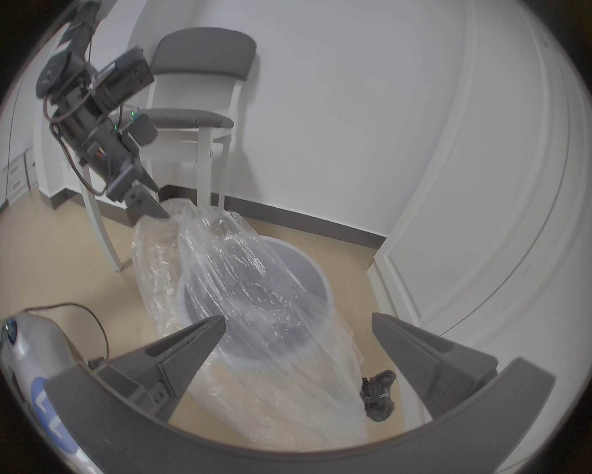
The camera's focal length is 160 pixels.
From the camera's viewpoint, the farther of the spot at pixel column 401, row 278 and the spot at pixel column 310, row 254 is the spot at pixel column 310, row 254.
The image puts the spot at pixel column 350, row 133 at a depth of 55.0 centimetres.
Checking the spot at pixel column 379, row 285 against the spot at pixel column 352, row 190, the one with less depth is the spot at pixel column 379, row 285.
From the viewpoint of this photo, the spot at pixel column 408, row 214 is 48.3 centimetres away.
